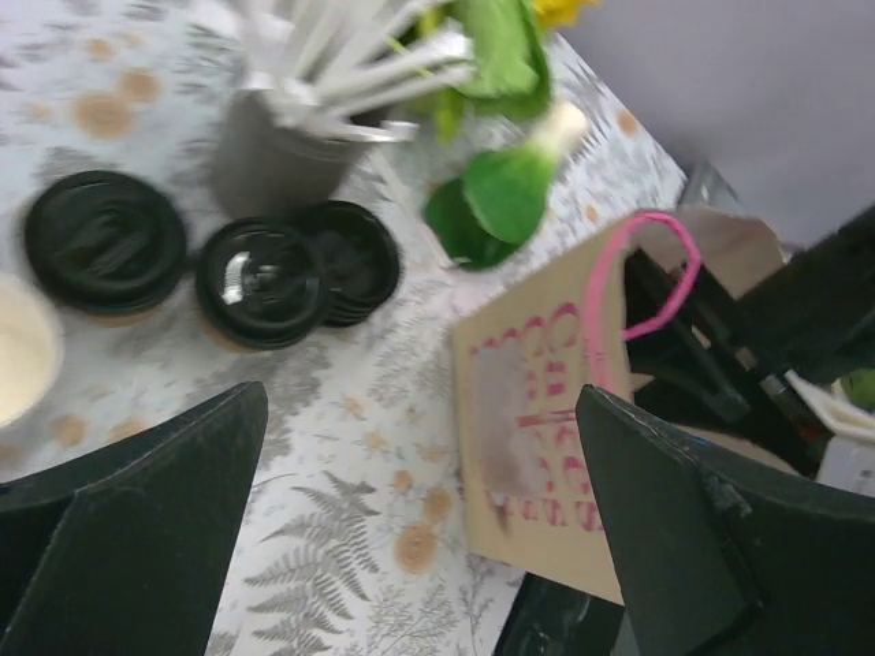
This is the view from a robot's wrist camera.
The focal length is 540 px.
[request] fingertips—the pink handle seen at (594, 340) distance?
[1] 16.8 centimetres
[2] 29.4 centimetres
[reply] [1]
